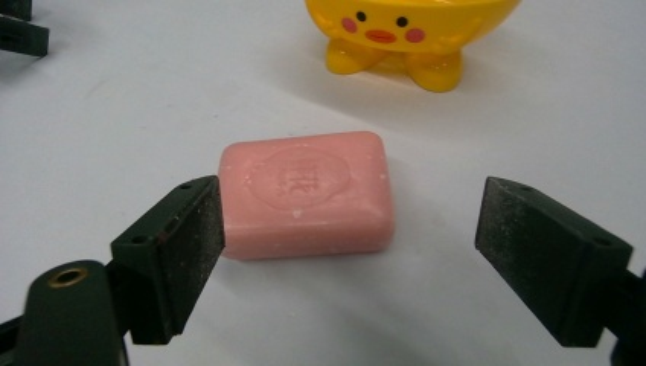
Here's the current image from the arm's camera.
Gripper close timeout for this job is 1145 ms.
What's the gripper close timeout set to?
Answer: 1145 ms
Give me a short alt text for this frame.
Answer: Open gripper around a pink bar, yellow duck-faced dish behind
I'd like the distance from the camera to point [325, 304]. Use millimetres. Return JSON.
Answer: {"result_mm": 137}
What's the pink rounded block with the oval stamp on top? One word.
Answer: Soap
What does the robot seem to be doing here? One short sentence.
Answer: The gripper seems to be lining up to grasp the item between its open jaws.
